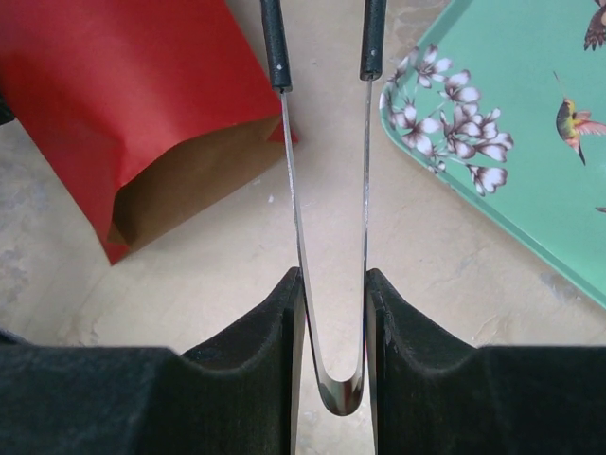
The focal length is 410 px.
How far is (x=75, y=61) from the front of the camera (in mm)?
312

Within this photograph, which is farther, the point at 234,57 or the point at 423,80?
the point at 423,80

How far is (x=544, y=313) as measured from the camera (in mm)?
330

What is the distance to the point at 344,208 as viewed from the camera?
37.9 cm

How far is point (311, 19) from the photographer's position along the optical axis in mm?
397

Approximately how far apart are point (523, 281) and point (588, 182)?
9.9 cm

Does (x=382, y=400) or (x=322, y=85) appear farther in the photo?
(x=322, y=85)

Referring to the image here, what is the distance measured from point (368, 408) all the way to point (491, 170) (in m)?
0.239

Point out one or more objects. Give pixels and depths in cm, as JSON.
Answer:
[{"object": "green flower-and-bird tray", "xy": [547, 171], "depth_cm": 33.2}]

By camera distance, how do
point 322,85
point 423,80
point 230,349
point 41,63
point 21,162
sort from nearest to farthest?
1. point 230,349
2. point 41,63
3. point 423,80
4. point 322,85
5. point 21,162

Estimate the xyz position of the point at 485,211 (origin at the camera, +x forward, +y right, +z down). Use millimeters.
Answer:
(332, 153, -13)

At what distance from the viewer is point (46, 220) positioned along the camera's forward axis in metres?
0.458

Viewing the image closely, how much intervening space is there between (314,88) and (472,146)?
15.6 centimetres

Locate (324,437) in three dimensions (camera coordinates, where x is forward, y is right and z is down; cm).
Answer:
(37.2, 2.0, 19.3)

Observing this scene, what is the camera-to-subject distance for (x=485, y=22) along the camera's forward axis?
1.157 feet

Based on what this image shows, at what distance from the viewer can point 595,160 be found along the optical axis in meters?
0.322

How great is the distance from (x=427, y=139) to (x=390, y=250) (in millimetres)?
105

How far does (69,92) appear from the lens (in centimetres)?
31.7
